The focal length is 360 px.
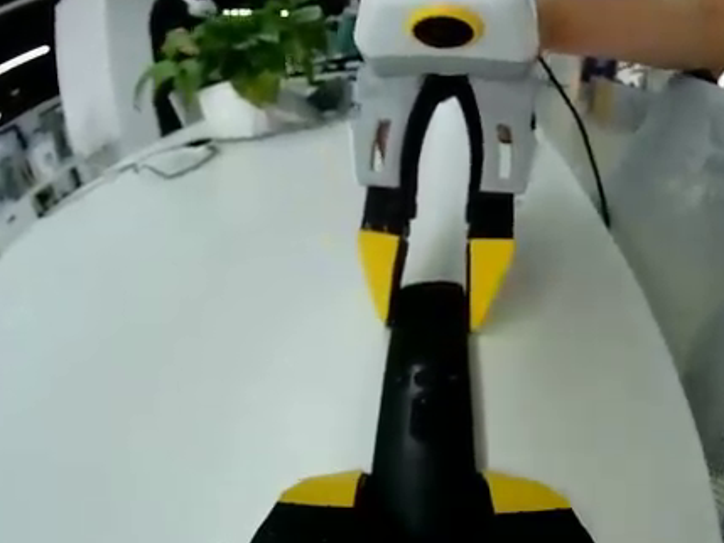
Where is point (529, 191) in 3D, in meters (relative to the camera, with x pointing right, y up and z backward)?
(0.157, 0.079, -0.310)

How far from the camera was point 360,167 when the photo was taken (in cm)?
17.3

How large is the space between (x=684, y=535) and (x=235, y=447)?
0.192 metres

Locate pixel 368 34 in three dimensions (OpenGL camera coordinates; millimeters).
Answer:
(-2, 101, -129)

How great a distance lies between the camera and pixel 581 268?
0.204m

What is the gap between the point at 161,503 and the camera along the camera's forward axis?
0.116 metres

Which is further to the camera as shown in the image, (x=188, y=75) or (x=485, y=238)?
(x=188, y=75)

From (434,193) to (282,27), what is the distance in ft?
1.485

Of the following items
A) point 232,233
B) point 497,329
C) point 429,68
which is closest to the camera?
point 429,68

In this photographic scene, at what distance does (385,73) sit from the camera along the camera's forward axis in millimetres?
158

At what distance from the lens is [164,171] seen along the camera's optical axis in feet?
1.943

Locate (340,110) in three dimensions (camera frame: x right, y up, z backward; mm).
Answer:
(-56, 330, -687)

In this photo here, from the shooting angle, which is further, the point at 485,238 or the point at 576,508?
the point at 485,238

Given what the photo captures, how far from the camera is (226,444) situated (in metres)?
0.140

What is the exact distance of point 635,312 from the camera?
0.163m

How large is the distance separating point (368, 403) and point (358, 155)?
0.385ft

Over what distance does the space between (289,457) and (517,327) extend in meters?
0.128

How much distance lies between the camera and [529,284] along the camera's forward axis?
199 mm

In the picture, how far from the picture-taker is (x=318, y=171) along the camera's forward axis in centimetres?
41.6

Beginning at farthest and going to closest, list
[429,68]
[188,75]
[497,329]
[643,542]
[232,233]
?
1. [188,75]
2. [232,233]
3. [497,329]
4. [429,68]
5. [643,542]

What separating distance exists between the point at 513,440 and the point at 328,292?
0.448 feet

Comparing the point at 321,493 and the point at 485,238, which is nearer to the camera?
the point at 321,493

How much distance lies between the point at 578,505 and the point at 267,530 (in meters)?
0.109
